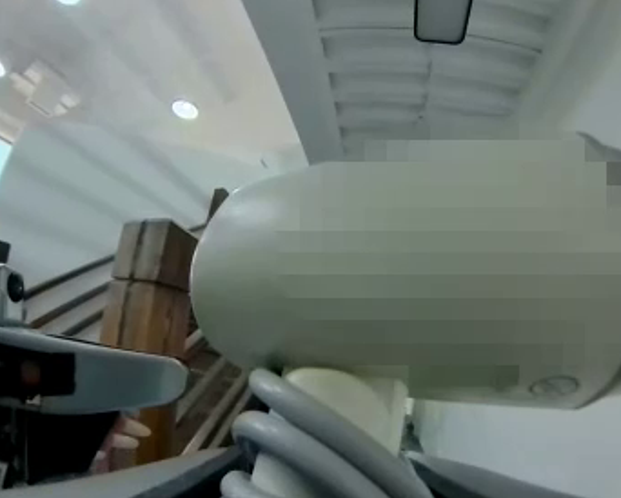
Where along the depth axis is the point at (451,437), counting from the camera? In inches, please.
67.5 in
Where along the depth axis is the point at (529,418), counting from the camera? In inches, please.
33.3 in
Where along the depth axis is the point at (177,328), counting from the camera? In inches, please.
24.1 in
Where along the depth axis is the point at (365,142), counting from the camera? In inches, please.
86.3 in
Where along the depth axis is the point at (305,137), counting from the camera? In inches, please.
80.3 in
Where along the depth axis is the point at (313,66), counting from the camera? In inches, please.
59.1 in
